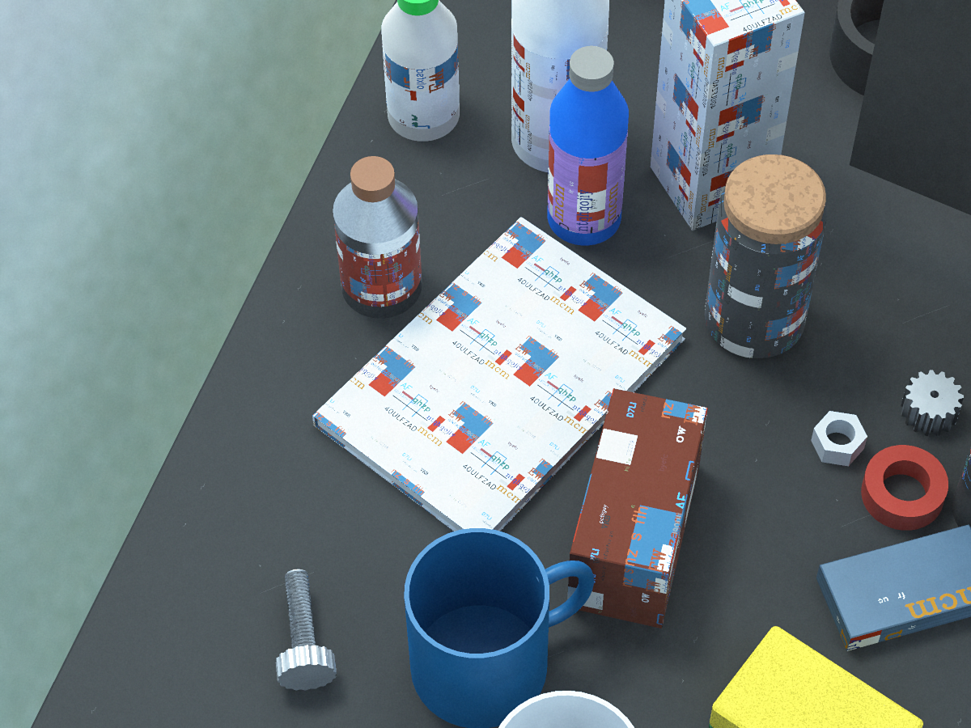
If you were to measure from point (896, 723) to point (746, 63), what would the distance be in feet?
1.49

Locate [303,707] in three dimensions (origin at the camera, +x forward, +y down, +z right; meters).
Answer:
(1.429, 0.223, -0.118)

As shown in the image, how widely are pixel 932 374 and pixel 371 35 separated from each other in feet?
3.26

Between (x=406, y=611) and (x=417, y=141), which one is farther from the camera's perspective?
(x=417, y=141)

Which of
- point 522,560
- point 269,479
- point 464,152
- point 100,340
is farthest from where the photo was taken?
point 100,340

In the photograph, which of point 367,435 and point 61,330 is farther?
point 61,330

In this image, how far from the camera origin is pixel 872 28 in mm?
1743

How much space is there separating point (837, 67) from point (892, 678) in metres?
0.52

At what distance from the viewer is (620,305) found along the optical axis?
1.58 metres

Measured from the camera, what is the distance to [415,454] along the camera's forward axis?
1.52 metres

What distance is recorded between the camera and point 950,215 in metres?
1.64

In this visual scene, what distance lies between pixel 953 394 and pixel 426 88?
1.463ft

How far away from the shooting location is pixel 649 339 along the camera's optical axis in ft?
5.14

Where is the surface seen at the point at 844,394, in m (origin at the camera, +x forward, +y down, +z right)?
(1.557, 0.022, 0.254)

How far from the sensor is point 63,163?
1.66 m

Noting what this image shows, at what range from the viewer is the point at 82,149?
1690 millimetres

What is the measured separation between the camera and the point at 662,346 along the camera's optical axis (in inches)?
61.53

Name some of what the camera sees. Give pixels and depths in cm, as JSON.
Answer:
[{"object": "box", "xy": [900, 587], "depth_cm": 145.0}]
